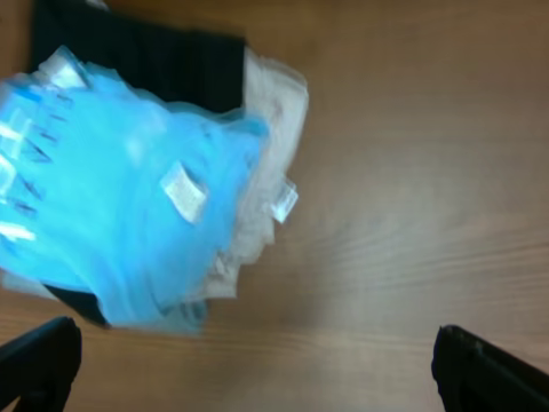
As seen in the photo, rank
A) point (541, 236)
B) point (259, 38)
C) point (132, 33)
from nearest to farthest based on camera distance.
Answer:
point (132, 33), point (541, 236), point (259, 38)

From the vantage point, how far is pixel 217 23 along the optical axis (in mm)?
451

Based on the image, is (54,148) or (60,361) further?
(54,148)

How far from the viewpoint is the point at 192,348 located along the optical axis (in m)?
0.39

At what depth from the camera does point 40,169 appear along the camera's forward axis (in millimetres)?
266

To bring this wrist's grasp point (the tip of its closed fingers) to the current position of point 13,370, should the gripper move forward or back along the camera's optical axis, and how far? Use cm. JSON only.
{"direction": "back", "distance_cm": 2.7}

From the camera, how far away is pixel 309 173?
1.355ft

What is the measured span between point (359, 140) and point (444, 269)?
0.531 ft

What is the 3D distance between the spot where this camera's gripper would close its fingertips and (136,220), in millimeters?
213

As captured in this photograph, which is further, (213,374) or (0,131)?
(213,374)

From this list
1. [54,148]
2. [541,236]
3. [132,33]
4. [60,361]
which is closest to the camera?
[60,361]

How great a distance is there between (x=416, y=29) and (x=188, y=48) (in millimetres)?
264

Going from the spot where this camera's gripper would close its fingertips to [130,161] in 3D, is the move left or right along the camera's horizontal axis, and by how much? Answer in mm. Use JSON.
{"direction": "left", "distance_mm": 102}

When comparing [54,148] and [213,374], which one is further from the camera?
[213,374]

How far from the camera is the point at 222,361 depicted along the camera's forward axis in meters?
0.39

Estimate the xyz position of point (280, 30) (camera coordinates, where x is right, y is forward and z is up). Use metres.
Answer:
(0.007, 0.442, 0.209)

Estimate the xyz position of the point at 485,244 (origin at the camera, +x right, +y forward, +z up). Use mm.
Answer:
(216, 387, -39)

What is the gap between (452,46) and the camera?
0.42m

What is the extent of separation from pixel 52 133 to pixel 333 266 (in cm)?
28.5

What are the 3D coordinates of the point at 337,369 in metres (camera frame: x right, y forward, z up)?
(0.064, 0.380, -0.166)

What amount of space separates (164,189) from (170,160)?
0.02 metres

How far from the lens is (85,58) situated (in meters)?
0.30

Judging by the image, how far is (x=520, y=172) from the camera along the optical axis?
0.40m

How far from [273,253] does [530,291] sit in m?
0.26

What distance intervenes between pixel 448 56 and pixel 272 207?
0.859 feet

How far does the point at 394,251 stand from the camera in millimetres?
393

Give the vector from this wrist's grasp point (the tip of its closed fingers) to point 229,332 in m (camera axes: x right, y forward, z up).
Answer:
(-0.044, 0.298, -0.101)
